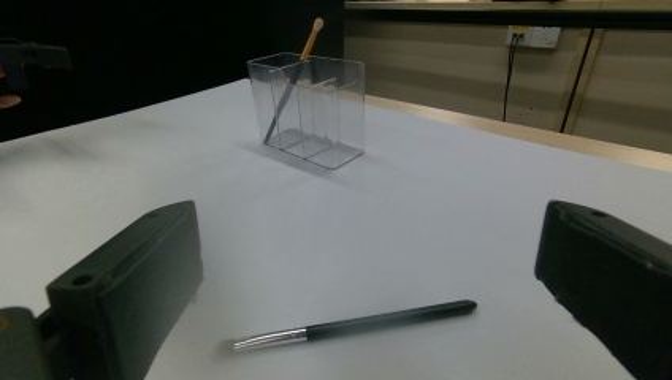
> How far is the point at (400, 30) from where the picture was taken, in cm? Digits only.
157.0
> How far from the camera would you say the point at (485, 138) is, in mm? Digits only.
415
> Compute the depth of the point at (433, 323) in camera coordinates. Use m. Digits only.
0.200
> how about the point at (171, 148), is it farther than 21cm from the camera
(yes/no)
Yes
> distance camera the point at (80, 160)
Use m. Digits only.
0.420
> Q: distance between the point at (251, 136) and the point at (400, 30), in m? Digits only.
1.356
